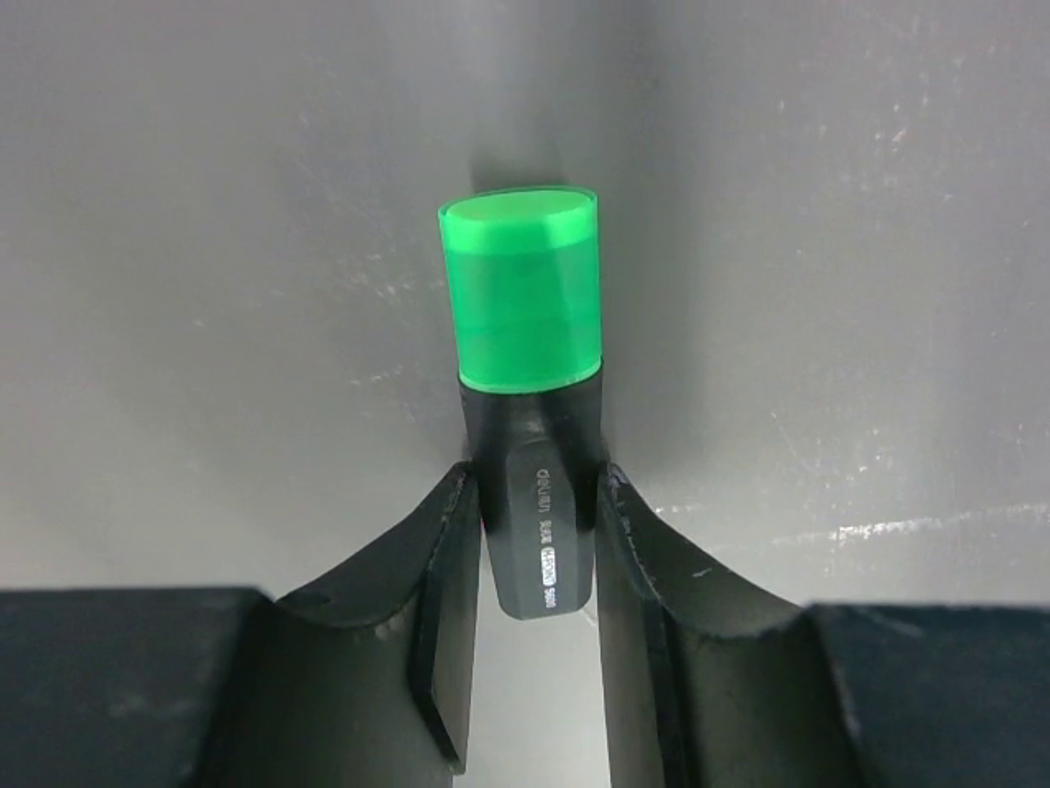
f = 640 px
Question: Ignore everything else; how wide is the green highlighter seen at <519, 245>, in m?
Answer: 0.027 meters.

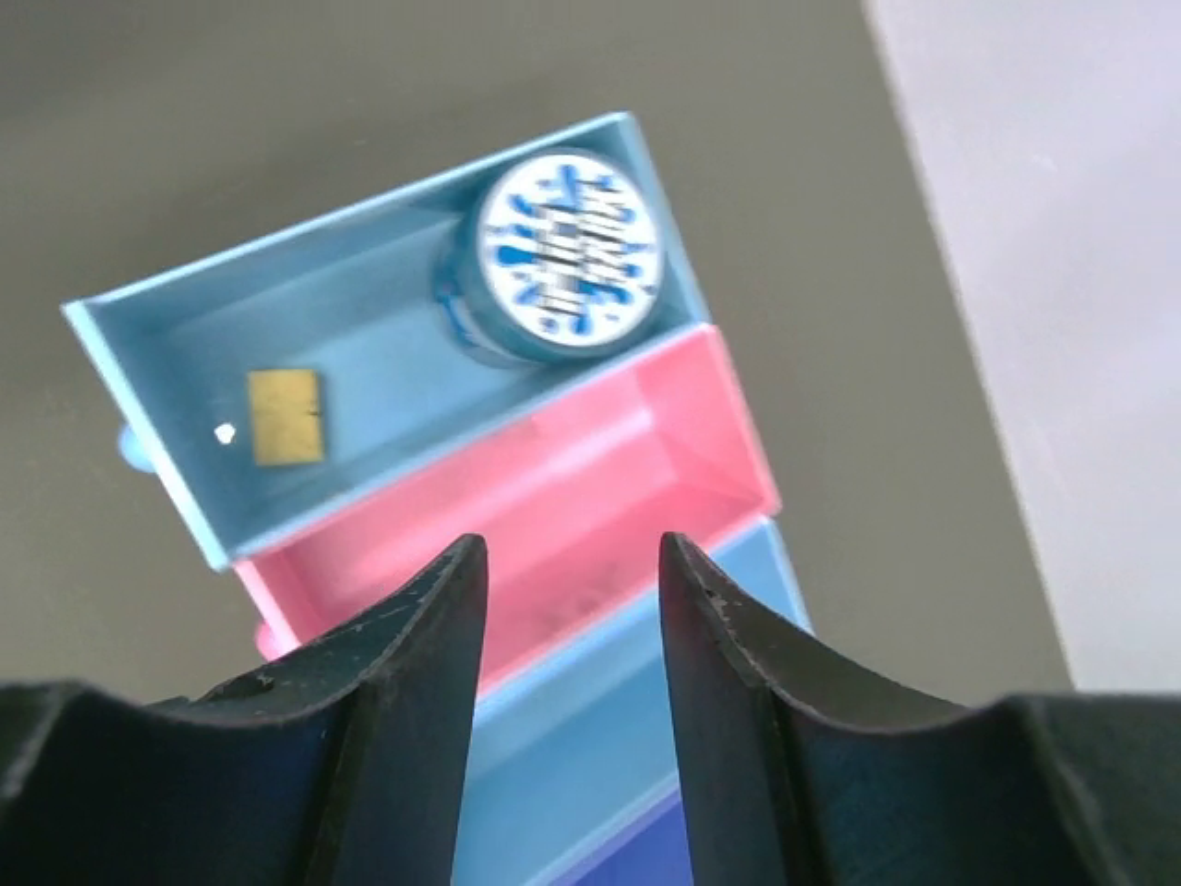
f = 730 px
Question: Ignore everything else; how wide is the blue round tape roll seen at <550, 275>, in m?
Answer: 0.069 meters.

